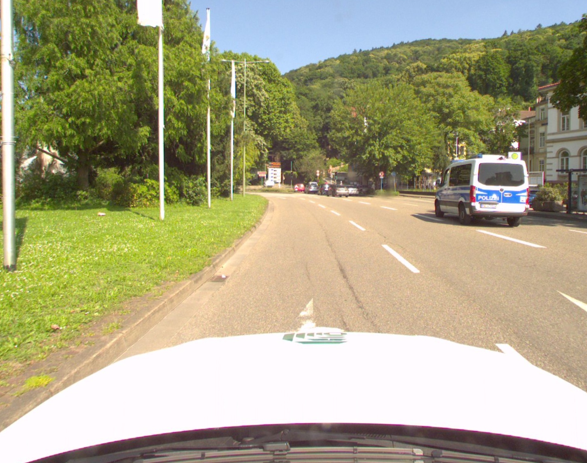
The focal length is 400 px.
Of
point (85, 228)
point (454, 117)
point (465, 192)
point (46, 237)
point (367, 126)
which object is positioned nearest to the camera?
point (46, 237)

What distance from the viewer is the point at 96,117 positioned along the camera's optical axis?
14712mm

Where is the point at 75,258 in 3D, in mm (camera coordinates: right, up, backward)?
(-3647, -416, -6914)

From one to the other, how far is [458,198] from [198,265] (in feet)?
36.2

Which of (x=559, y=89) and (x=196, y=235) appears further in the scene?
(x=559, y=89)

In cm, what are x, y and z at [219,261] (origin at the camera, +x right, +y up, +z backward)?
(-136, -52, -753)

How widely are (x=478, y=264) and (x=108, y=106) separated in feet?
44.8

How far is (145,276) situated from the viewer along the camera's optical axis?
19.1 feet

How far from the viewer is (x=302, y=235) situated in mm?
11492

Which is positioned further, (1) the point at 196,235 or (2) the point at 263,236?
(2) the point at 263,236

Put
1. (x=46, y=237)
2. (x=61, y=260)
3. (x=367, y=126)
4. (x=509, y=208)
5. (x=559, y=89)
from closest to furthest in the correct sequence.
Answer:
1. (x=61, y=260)
2. (x=46, y=237)
3. (x=509, y=208)
4. (x=559, y=89)
5. (x=367, y=126)

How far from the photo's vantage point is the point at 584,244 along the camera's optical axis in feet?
31.1

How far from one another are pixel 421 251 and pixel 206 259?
14.8ft

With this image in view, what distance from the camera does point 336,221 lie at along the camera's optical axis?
1524 cm

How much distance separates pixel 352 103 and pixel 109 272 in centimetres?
4687

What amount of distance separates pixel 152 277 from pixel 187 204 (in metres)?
15.6

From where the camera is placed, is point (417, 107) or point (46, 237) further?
point (417, 107)

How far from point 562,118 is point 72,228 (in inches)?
1801

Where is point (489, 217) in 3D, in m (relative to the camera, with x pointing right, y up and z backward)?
(6.85, 0.48, -13.57)

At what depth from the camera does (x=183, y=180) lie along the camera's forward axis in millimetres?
20147

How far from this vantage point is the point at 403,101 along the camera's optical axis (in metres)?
49.6

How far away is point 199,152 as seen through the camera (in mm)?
21411

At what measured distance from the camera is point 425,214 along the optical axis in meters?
18.5
